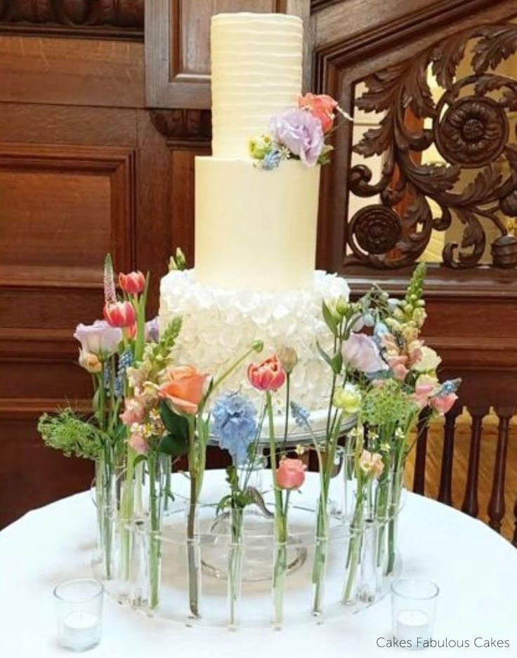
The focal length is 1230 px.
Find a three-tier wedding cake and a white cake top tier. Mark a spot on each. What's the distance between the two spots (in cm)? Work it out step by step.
Three-tier wedding cake: pixel (252, 221), depth ≈ 154.3 cm
White cake top tier: pixel (251, 75), depth ≈ 152.9 cm
Difference across the image ≈ 18.0 cm
Depth difference = 154.3 - 152.9 = 1.4 cm
Straight-line distance = √(difference across the image² + depth difference²) = √(18.0² + 1.4²) = 18.1 cm
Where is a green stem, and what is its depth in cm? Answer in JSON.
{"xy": [192, 521], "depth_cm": 138.9}
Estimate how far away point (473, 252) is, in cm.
210.1
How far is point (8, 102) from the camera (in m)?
2.012
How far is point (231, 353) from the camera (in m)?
1.496
